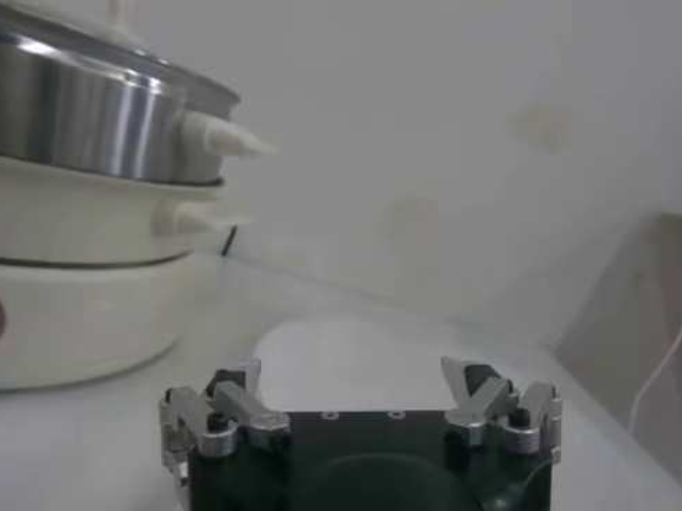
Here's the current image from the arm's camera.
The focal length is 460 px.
distance between the spot at <500, 157> and the steamer near <36, 113> (centimeters):
60.1
closer to camera (the spot at <354, 481> vs the steamer near <36, 113>):
spot at <354, 481>
camera depth of the spot at <70, 165> (centimeters):
25.4
farther from camera (the spot at <10, 413> vs the spot at <374, 308>):
spot at <374, 308>
the spot at <382, 84> depth (from camera) (centimeters):
67.0
sensor-to-spot at <382, 454> distance (centimeters):
14.3
